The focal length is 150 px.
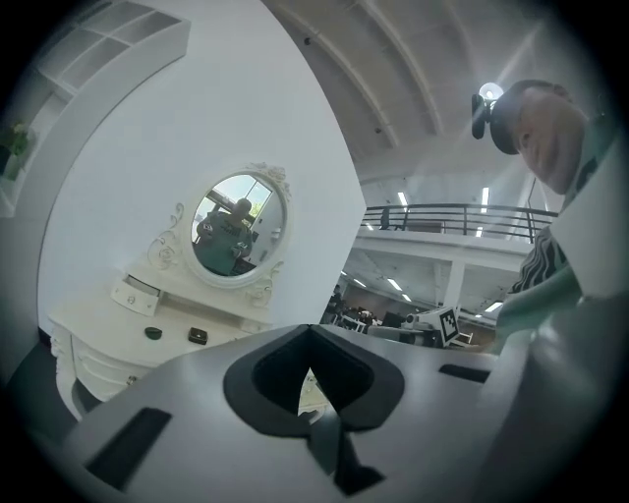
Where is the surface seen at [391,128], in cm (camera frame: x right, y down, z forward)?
(251.9, -401.5, 364.7)

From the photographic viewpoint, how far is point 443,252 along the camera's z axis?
2.244m

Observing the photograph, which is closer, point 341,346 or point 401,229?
point 341,346

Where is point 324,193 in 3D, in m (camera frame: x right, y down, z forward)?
(0.080, -0.427, 1.029)

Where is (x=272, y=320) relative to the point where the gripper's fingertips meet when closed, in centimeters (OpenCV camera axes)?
(-26.4, 37.7, 74.8)

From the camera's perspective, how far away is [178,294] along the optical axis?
44.7cm

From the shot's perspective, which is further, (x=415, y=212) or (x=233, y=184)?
(x=415, y=212)

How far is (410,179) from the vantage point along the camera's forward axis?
406.0 centimetres

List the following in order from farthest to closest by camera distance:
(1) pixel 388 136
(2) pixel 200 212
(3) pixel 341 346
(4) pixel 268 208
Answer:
(1) pixel 388 136 > (4) pixel 268 208 > (2) pixel 200 212 > (3) pixel 341 346

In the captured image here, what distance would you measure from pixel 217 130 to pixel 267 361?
36.55 inches

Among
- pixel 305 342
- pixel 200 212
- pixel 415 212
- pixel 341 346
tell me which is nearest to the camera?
pixel 341 346

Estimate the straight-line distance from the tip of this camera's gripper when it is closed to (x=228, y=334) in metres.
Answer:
0.640

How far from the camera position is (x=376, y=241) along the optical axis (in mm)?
3546

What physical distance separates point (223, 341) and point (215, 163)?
77.6cm

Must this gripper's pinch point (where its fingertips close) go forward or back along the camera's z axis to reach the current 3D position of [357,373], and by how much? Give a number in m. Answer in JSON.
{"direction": "back", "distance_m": 0.051}

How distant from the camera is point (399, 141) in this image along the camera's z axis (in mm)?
3772

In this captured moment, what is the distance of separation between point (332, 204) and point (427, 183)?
4769 millimetres

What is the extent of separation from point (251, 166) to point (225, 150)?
0.503ft

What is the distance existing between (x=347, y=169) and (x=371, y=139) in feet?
14.831

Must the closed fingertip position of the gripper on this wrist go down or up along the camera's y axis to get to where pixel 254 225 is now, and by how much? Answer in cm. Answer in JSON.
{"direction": "up", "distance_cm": 19.5}

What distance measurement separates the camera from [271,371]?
0.211ft

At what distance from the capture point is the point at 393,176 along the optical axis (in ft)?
14.156

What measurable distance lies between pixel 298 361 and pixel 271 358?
0.029 m

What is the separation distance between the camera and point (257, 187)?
73.7cm

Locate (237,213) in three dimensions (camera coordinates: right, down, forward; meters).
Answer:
(-0.387, -0.194, 0.691)

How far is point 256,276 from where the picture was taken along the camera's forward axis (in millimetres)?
761
